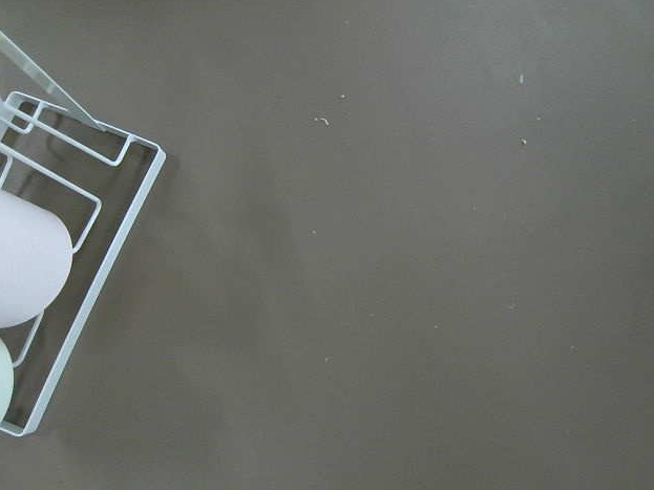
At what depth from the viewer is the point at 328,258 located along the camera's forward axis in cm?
37.2

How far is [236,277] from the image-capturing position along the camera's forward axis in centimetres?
36.9

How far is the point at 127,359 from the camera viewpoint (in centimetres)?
35.7

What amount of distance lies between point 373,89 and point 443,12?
0.094 metres

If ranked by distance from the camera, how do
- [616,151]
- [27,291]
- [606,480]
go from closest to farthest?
[27,291]
[606,480]
[616,151]

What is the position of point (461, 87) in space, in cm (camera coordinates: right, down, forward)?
(11.0, -12.9, 40.1)

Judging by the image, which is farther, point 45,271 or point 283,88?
point 283,88

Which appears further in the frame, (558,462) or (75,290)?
(75,290)

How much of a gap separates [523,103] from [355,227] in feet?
0.566

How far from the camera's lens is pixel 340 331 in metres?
0.361

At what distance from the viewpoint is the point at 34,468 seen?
34.1 cm

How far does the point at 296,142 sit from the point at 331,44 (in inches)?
3.59

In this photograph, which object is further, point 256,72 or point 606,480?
point 256,72

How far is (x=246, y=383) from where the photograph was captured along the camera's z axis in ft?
1.159

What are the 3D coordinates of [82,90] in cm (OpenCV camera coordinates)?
(-20.0, -12.6, 40.0)

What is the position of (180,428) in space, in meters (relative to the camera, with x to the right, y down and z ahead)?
(-0.105, 0.131, 0.347)

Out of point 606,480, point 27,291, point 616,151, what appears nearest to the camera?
point 27,291

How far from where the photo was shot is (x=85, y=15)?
1.358 feet

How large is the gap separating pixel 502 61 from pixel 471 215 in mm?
136

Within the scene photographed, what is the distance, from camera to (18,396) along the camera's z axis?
0.349 meters

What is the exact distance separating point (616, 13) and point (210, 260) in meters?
0.398

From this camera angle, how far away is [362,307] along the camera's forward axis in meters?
0.365

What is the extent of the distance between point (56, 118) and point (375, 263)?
282mm
